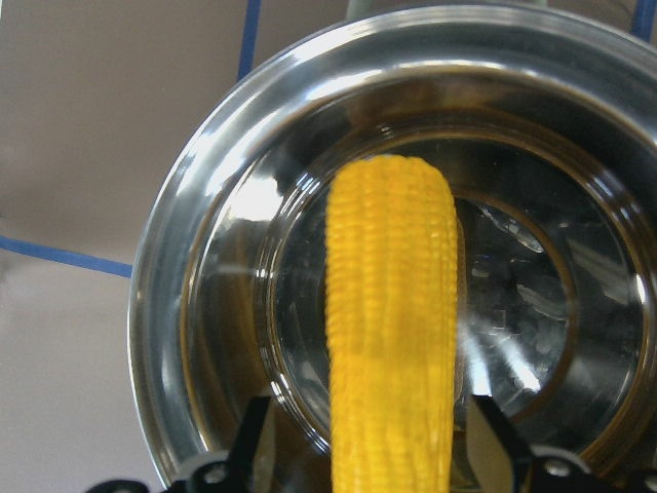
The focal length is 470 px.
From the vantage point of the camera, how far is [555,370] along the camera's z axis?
24.5 cm

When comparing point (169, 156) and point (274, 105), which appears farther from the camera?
point (169, 156)

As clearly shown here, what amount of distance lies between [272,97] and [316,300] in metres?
0.12

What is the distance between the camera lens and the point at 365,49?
0.17 meters

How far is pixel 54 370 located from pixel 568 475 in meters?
0.39

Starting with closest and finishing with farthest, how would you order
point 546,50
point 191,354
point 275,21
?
1. point 546,50
2. point 191,354
3. point 275,21

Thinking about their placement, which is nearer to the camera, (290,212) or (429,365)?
(429,365)

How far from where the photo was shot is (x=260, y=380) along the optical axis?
0.26 metres

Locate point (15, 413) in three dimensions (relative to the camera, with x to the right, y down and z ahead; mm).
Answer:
(-264, 140, 394)

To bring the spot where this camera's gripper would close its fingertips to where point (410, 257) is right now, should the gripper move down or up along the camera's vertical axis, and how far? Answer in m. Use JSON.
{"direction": "up", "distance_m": 0.054}

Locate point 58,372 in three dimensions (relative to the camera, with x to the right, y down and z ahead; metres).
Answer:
(-0.220, 0.101, 0.379)

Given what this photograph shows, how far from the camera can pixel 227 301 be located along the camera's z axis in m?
0.24

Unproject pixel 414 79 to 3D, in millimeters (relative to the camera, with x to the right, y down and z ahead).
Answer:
(31, -63, 179)

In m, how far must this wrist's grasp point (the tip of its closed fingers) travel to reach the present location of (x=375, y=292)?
0.05

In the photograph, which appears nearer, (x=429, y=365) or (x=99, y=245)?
(x=429, y=365)

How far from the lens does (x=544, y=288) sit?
0.807ft

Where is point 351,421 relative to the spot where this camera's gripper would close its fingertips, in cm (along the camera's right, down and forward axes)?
(-0.5, 0.7, 1.7)

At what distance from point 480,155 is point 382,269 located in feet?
0.29

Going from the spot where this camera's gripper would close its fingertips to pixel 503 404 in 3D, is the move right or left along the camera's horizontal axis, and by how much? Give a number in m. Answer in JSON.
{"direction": "right", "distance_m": 0.078}

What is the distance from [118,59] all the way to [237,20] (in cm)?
10.0

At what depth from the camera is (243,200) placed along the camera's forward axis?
0.705 ft

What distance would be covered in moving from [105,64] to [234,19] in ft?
0.36

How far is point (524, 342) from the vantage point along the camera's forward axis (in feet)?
0.82

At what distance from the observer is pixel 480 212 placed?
0.816 ft

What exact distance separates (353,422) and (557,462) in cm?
7.8

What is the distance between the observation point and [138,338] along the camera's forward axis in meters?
0.20

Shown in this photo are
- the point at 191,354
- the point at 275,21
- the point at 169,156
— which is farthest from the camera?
the point at 169,156
